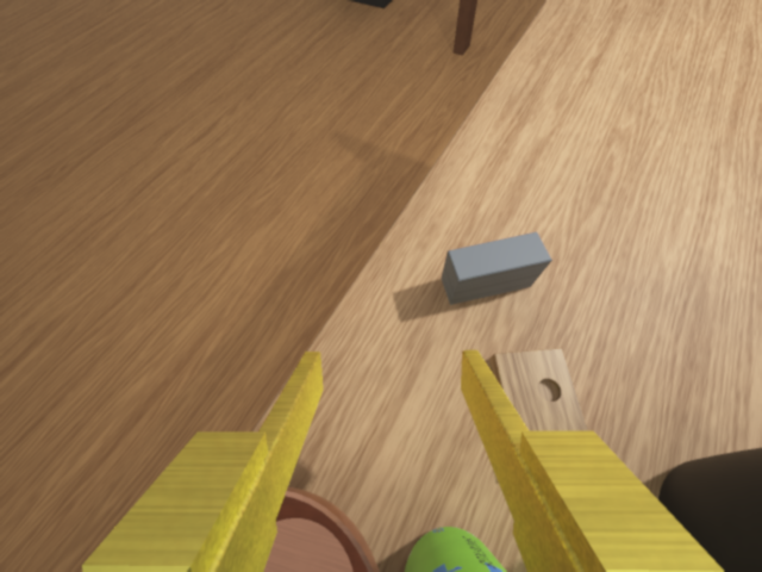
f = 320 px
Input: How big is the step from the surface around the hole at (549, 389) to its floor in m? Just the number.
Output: 0.005
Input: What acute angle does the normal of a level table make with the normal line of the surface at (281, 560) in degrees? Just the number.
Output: 0
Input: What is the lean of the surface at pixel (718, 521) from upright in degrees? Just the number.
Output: 7
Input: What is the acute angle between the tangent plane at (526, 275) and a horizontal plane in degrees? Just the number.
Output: 90
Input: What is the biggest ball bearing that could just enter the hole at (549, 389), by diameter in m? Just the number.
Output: 0.014
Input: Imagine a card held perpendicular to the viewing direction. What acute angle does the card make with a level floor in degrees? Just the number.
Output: 27
